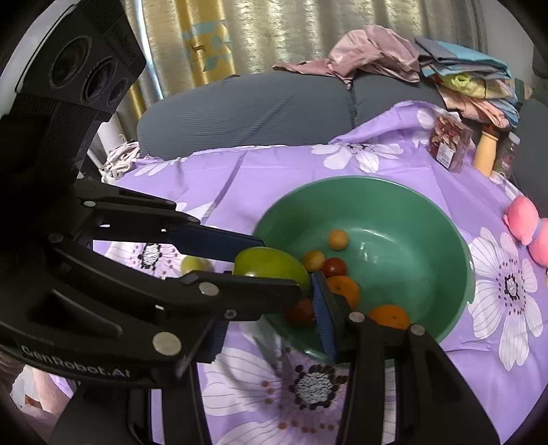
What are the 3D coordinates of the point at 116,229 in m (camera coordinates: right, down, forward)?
(-0.085, 0.003, 0.090)

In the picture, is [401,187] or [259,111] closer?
[401,187]

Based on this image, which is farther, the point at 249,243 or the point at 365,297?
the point at 365,297

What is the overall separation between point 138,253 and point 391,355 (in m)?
0.35

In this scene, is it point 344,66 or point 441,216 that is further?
point 344,66

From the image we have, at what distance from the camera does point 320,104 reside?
1.590 feet

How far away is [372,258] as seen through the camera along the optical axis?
0.766ft

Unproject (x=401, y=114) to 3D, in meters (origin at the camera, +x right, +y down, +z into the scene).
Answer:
(0.310, -0.269, 0.395)

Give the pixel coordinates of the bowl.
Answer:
[459,240]

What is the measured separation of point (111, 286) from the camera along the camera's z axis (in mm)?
46

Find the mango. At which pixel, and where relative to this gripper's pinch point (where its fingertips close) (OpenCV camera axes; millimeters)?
(272, 267), offset (-2, -15, -26)

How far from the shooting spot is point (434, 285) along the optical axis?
169 mm

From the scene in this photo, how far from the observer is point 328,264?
217 millimetres

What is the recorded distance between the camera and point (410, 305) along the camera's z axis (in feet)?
0.58

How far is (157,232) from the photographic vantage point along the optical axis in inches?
4.12

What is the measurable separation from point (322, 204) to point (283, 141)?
36.6 cm

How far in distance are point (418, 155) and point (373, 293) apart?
355 millimetres

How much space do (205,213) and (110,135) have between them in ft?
3.75

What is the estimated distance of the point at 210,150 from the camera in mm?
598
